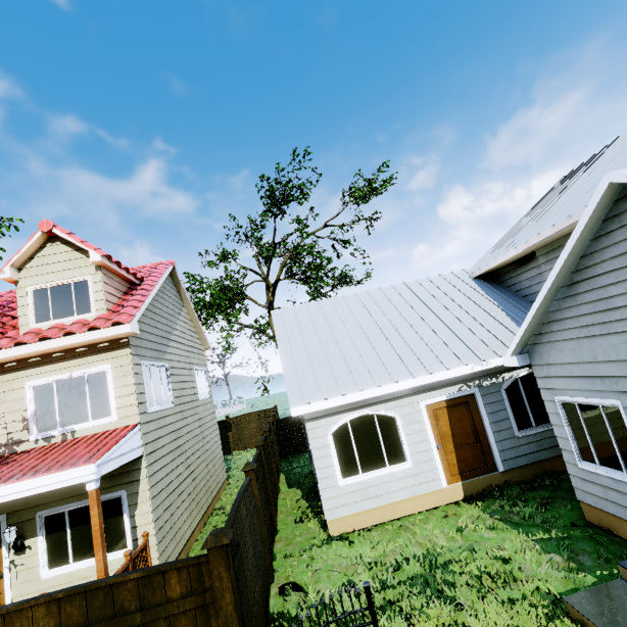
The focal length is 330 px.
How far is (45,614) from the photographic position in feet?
12.6

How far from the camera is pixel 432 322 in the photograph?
10.5 metres

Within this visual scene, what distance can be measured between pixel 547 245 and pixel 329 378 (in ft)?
24.5

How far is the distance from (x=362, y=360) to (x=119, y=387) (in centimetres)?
635

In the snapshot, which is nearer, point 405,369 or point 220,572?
point 220,572

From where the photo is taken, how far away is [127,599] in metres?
3.92

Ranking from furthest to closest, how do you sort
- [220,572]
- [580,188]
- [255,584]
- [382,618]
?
1. [580,188]
2. [255,584]
3. [382,618]
4. [220,572]

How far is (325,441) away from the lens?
8554 mm

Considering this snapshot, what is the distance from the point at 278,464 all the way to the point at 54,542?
8911 millimetres

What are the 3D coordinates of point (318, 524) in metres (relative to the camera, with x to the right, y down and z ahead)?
(0.12, 5.92, 9.13)

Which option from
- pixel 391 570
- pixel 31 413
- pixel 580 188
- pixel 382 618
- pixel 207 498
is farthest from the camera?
pixel 207 498

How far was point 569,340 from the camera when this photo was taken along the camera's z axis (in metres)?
6.10

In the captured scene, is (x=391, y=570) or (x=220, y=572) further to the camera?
(x=391, y=570)

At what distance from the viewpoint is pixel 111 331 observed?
308 inches

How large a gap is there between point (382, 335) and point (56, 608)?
8.70 meters

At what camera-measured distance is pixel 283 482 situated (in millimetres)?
13526

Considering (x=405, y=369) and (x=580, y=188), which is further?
(x=580, y=188)

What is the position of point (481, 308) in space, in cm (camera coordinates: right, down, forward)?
(549, -14, 1079)

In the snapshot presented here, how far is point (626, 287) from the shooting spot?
4.94 m

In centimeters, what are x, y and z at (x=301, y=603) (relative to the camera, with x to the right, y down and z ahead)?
(-23, 556, 624)

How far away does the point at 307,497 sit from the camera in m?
11.2

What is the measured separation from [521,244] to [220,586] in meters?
10.8

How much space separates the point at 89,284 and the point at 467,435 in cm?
1087
